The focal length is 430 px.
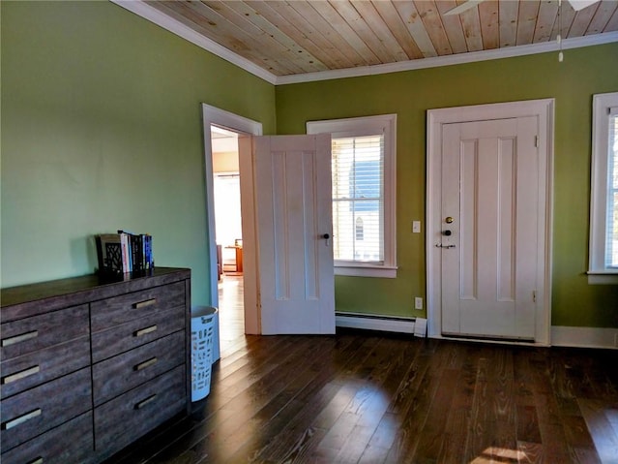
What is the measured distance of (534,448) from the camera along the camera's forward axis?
214cm

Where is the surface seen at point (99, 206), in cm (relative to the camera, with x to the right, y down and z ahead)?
(-122, -15, 248)

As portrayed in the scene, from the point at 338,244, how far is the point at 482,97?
1899 millimetres

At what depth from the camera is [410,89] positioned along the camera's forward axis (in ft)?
13.1

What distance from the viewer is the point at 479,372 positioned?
124 inches

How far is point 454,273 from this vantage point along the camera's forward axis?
3.91 meters

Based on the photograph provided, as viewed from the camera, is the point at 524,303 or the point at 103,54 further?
the point at 524,303

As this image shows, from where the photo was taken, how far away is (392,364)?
3.32 metres

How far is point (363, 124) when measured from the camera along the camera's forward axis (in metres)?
4.16

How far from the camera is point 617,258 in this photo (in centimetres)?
348

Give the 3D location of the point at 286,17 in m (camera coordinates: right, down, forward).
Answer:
(-0.16, -1.49, 2.96)

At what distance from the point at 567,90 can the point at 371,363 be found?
2.76 metres

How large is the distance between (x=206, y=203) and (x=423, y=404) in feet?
7.02

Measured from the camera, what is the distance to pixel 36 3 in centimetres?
212

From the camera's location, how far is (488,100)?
3.75m

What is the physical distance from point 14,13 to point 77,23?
14.3 inches

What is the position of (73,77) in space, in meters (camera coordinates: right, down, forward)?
(-1.29, -0.84, 2.33)

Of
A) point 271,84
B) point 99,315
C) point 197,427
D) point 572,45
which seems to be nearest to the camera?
point 99,315

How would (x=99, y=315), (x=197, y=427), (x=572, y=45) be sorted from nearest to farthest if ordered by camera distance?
1. (x=99, y=315)
2. (x=197, y=427)
3. (x=572, y=45)

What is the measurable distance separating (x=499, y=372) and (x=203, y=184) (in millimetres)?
2654

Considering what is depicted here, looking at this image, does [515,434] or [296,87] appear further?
[296,87]

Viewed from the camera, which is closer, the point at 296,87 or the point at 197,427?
the point at 197,427

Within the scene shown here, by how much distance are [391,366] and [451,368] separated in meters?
0.45
